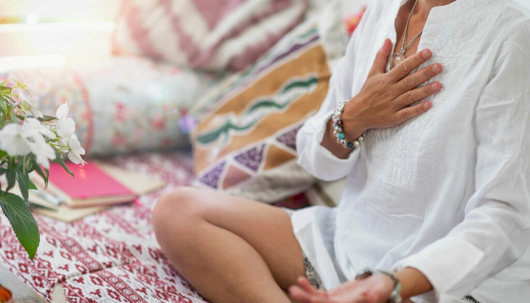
Tell me the width of the beaded bracelet at column 341, row 131 in the real world.

It measures about 0.07m.

Estimate the physical length of the stack of book from the picture.

Best guess, 0.28m.

The length of the pink notebook is what?

Maybe 0.18m.

How far from the camera would you say the pink notebook is?

Approximately 1.81m.

